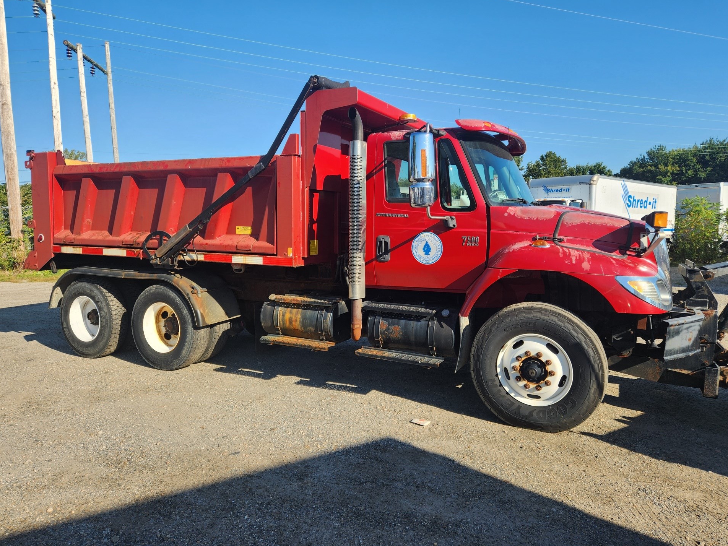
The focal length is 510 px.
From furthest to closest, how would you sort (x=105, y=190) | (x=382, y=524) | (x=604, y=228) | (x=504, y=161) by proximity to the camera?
1. (x=105, y=190)
2. (x=504, y=161)
3. (x=604, y=228)
4. (x=382, y=524)

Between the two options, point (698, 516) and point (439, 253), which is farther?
point (439, 253)

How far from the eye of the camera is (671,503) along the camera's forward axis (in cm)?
326

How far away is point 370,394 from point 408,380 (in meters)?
0.67

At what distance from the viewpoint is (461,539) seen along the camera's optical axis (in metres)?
2.90

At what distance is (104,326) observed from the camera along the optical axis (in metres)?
6.65

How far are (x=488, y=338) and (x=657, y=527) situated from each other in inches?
73.3

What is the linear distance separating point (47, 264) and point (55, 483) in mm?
4640

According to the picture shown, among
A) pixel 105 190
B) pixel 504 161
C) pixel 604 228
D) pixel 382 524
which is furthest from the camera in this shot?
pixel 105 190

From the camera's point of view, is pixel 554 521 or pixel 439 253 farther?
pixel 439 253

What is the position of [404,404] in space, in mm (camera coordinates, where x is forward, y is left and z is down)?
(5067, -407, 1305)

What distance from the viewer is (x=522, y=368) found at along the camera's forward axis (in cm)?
439

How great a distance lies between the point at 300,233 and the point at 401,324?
144 cm

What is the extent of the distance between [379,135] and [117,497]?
3867mm

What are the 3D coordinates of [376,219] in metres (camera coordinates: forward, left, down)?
(5.24, -0.13, -0.55)

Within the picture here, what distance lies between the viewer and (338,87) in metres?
5.34

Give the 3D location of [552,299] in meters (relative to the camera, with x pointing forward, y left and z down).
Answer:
(4.92, -1.83, 0.26)

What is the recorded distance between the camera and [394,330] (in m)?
5.02

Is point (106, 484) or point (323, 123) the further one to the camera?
point (323, 123)

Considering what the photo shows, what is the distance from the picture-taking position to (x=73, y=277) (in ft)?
22.7

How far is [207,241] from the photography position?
591 cm

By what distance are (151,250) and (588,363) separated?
4911mm

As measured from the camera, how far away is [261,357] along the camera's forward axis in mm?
6796
